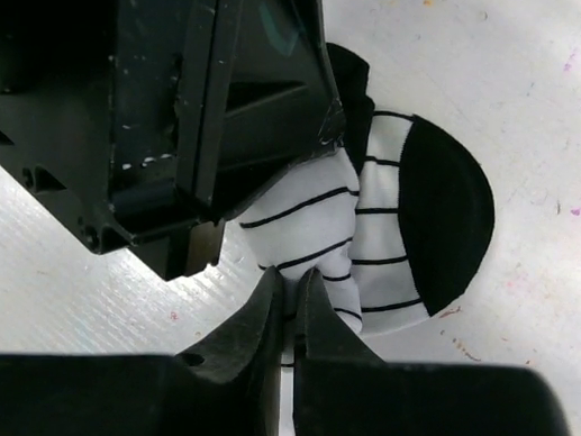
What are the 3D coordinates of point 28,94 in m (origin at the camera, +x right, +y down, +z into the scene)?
(-0.038, -0.018, 0.066)

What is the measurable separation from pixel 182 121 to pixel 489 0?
0.15 metres

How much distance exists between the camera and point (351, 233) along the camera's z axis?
0.15 meters

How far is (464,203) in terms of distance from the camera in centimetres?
14.7

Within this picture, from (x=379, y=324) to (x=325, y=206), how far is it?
1.91 inches

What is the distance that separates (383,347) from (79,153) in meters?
0.14

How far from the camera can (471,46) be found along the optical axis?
6.42 inches

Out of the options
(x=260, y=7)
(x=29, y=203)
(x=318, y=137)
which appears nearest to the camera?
(x=260, y=7)

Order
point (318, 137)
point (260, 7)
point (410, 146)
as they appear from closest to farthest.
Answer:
point (260, 7), point (318, 137), point (410, 146)

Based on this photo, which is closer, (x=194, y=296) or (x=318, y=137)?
(x=318, y=137)

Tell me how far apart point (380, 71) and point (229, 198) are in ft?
0.32

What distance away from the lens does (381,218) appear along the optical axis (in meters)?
0.15

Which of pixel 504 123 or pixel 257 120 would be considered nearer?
pixel 257 120

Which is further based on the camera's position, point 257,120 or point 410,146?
point 410,146

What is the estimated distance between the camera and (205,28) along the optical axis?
0.06m

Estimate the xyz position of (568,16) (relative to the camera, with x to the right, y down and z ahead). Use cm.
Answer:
(10.4, -7.6, 16.0)

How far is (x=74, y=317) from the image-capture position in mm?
178

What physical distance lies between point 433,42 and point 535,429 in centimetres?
16.2

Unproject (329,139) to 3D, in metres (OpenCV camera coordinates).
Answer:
(0.012, -0.024, 0.138)

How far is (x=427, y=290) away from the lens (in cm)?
15.1

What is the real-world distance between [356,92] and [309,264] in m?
0.06

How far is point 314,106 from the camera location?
123 mm

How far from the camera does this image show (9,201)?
179 mm
